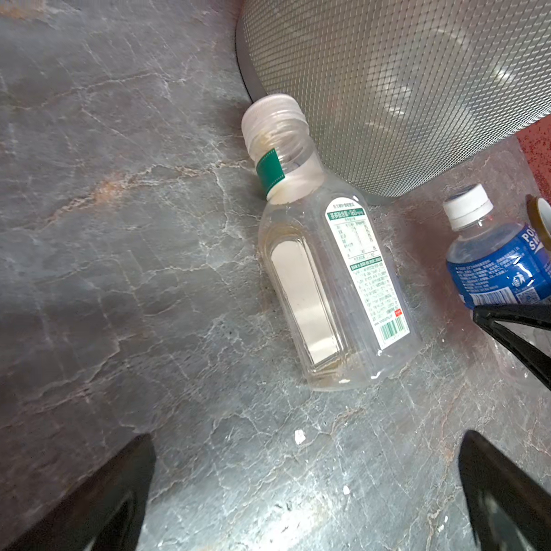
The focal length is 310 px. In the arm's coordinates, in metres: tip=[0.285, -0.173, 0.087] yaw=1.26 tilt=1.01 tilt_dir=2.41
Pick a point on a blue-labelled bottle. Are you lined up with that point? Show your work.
Blue-labelled bottle: at (501, 268)
Going straight down, the gripper lands at: (217, 440)
Offset right in the image ≈ 0.170 m
Offset up in the image ≈ 0.102 m
Image right, in the arm's axes = (cos(yaw), sin(yaw)) = (cos(1.26), sin(1.26)) = (0.306, 0.952)
Image up, in the arm's axes = (-sin(yaw), cos(yaw)) = (-0.952, 0.306)
Move = offset right × image right + offset up × image up = 0.170 × (0.306, 0.952) + 0.102 × (-0.952, 0.306) = (-0.045, 0.193) m
Goal = tip + move = (0.285, -0.173) + (-0.045, 0.193) = (0.240, 0.020) m
Length of the move = √((-0.045)² + 0.193²) = 0.198 m
Lined up (within 0.02 m)? 0.198 ≥ 0.02, so no
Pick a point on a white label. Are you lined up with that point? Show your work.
White label: at (345, 213)
Going straight down, the gripper lands at: (217, 440)
Offset right in the image ≈ 0.037 m
Offset up in the image ≈ 0.104 m
Image right, in the arm's axes = (cos(yaw), sin(yaw)) = (cos(1.26), sin(1.26)) = (0.306, 0.952)
Image up, in the arm's axes = (-sin(yaw), cos(yaw)) = (-0.952, 0.306)
Move = offset right × image right + offset up × image up = 0.037 × (0.306, 0.952) + 0.104 × (-0.952, 0.306) = (-0.088, 0.067) m
Goal = tip + move = (0.285, -0.173) + (-0.088, 0.067) = (0.197, -0.106) m
Length of the move = √((-0.088)² + 0.067²) = 0.111 m
Lined up (within 0.02 m)? 0.111 ≥ 0.02, so no
